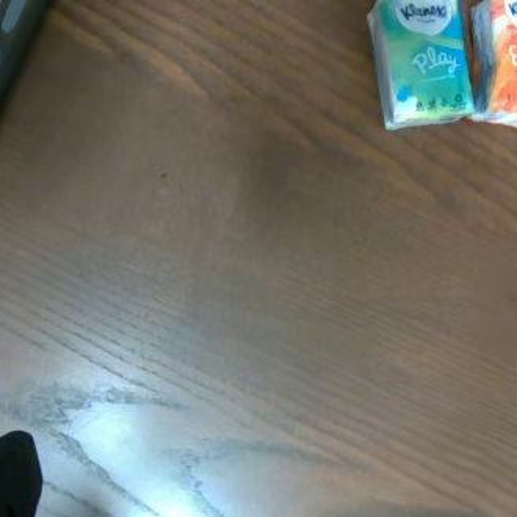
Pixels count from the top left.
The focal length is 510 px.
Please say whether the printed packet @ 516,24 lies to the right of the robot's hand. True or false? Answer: true
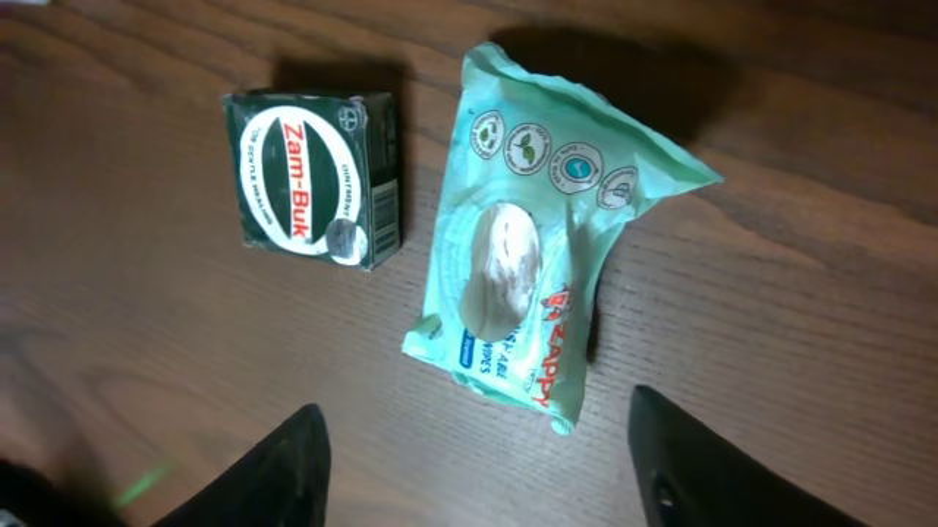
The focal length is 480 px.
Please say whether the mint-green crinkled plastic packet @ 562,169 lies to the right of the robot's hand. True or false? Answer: true
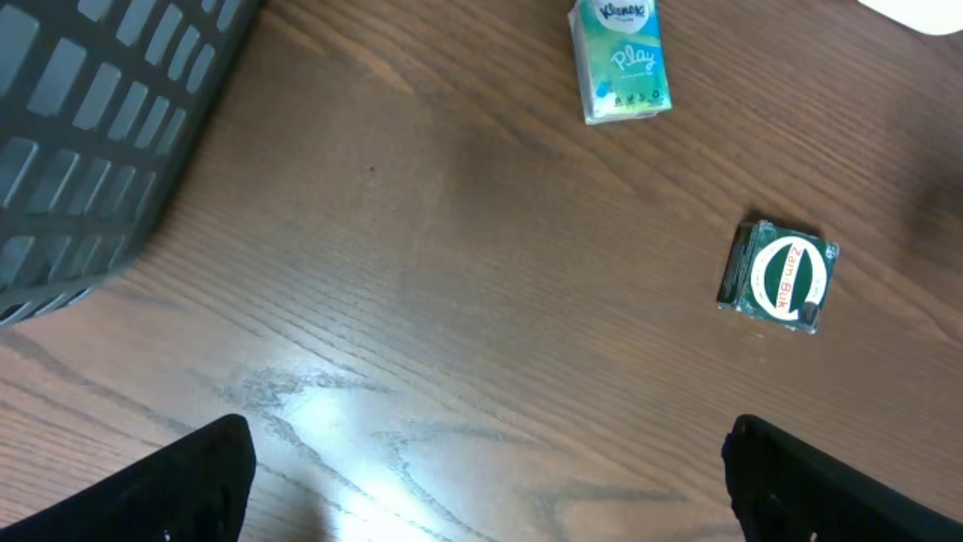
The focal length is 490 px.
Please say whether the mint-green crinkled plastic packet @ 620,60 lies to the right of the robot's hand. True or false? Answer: true
